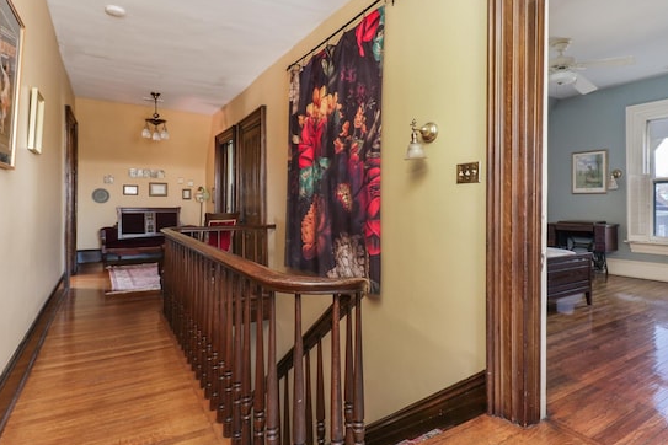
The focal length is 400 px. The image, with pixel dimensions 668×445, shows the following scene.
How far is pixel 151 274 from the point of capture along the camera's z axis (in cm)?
626

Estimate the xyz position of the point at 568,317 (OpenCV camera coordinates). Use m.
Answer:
(2.26, 0.92, 3.70)

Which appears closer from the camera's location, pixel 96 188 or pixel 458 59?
pixel 458 59

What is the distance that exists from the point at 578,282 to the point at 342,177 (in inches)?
110

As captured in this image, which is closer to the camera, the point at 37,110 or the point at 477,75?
the point at 477,75

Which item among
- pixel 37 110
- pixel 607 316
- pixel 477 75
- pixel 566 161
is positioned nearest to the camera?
pixel 477 75

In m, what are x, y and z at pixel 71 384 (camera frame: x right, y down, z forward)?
(-1.56, 0.96, 2.42)

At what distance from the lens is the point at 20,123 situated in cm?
262

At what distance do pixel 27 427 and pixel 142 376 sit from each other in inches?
25.1

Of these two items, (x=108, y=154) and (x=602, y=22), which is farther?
(x=108, y=154)

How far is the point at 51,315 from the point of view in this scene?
146 inches

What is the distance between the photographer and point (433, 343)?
7.61ft

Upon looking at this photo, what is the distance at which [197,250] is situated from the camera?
2.21m

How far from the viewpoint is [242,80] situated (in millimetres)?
5432

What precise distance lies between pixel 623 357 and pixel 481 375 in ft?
4.87

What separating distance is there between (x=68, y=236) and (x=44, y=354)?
3.09m

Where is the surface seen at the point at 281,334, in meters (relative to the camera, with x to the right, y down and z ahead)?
(-0.59, 1.27, 4.46)

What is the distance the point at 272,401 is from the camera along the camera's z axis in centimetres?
131

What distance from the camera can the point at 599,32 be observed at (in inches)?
157

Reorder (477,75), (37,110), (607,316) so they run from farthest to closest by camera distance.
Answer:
(607,316) > (37,110) > (477,75)

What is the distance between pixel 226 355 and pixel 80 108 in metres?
6.90

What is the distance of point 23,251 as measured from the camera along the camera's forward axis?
2.73 m

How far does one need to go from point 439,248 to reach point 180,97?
18.5ft
